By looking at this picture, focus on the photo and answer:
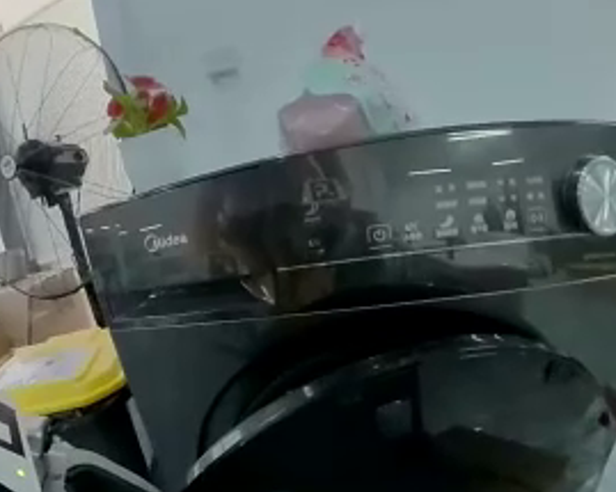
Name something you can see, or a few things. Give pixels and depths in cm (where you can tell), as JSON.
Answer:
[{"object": "machine", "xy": [408, 248], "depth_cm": 29.2}, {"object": "ajar door", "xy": [449, 419]}]

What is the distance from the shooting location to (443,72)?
0.959m

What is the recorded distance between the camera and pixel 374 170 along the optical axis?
0.286m

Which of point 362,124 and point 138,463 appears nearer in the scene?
point 362,124

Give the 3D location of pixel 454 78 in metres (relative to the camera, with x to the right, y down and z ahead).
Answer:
(0.412, -0.466, 0.961)

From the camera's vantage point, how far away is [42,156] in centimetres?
76.7

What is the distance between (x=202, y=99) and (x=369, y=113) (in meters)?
0.825

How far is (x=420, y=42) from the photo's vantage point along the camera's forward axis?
0.949 meters

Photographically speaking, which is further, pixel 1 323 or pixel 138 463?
pixel 1 323

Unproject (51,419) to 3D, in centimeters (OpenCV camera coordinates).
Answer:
(-48.1, 31.9, 48.1)

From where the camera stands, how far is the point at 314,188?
0.291m

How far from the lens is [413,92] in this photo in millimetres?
975

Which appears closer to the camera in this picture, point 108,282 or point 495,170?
point 495,170

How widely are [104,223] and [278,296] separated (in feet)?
0.634

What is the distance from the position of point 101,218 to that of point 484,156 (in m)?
0.351

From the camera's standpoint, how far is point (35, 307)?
0.988m

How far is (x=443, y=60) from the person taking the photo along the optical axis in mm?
955

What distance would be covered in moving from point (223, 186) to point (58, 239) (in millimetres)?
1514
